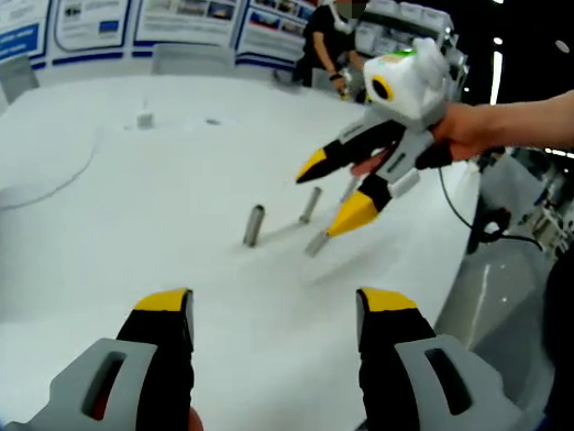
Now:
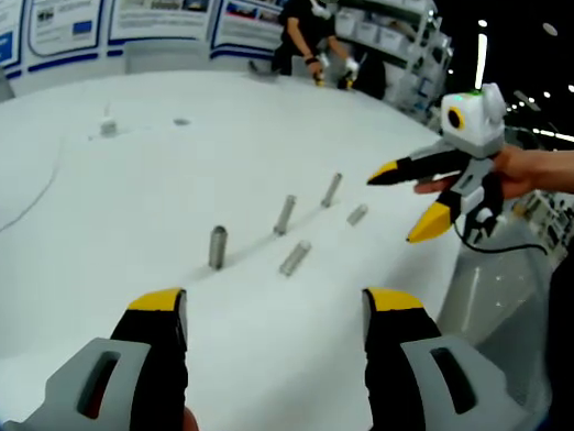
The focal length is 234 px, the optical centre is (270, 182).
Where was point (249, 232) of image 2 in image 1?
[279, 217]
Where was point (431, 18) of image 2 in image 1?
[448, 35]
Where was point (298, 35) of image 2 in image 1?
[323, 50]
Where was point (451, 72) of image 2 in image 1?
[467, 89]
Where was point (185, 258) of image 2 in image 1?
[222, 235]
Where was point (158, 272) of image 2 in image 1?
[198, 244]
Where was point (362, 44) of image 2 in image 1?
hidden
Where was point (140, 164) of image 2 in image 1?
[177, 154]
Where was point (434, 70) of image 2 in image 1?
[450, 87]
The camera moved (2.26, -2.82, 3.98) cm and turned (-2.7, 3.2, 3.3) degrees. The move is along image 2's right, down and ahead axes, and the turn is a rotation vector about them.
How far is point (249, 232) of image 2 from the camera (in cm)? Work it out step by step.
In image 1: (279, 217)
Lens distortion: small
Without the rotation = (279, 217) rotated by (2.7, -3.2, -3.3) degrees = (268, 206)
Shift in y = 206 − 232 = -26 px
Pixels from centre = 206 − 182 = 24 px
Depth = (focal length × move down − pixels from centre × move ahead) / shift = (234 × (-2.82) − 24 × 3.98) / (-26) = (-659.88 − 95.52) / (-26) = -755.4 / (-26) = 29.1 cm
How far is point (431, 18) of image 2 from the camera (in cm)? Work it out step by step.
In image 1: (448, 35)
Lens distortion: too large to triangulate
Depth ≈ 152.4 cm
